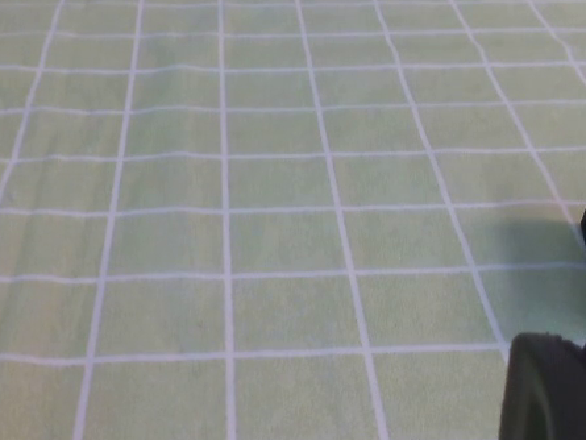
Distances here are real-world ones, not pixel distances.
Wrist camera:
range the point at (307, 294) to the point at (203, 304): 0.042 m.
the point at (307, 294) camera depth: 0.319 m.
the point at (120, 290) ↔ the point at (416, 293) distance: 0.119 m.
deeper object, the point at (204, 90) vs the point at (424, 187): The point at (204, 90).
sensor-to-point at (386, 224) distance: 0.353 m.
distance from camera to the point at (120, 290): 0.316 m.
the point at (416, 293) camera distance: 0.322 m.
